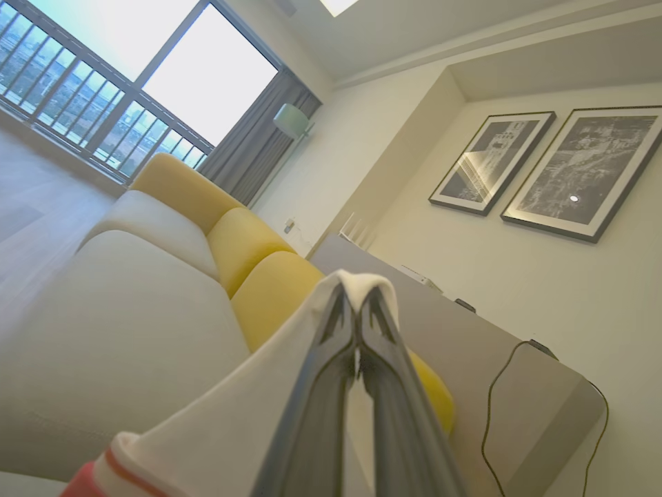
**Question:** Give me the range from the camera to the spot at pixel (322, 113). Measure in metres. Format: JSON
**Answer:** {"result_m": 3.70}

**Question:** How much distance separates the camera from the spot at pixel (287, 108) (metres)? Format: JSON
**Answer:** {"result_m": 3.22}

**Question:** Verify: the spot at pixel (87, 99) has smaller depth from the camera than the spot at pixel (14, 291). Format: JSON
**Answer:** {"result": false}

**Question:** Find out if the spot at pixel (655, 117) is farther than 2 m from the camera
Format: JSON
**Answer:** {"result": false}

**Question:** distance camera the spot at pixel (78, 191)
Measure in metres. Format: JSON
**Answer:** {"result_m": 2.75}

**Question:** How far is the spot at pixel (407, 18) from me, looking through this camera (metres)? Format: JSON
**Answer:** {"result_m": 2.42}

